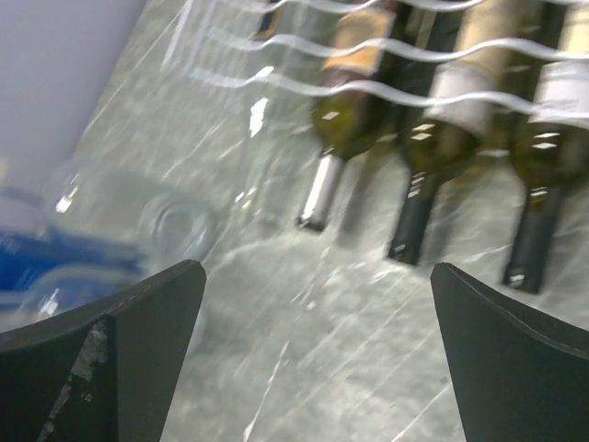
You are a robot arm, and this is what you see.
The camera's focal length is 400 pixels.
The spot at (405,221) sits 32 centimeters from the camera.
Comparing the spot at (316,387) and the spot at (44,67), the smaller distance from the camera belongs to the spot at (316,387).
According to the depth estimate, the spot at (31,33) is 63 centimeters from the camera.
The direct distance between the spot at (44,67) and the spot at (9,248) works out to 39 centimeters.
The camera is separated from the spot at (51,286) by 37 centimeters.
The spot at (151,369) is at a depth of 11 centimeters.
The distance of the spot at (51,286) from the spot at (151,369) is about 31 centimeters.
